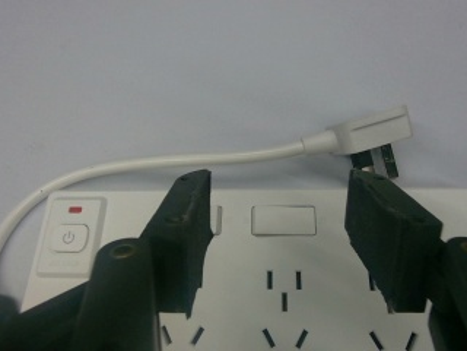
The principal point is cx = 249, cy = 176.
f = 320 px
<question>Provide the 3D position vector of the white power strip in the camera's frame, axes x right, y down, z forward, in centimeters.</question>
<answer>(1.6, 5.1, 13.5)</answer>
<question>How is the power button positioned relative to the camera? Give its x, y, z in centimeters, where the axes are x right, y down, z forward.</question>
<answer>(-8.6, 2.9, 14.9)</answer>
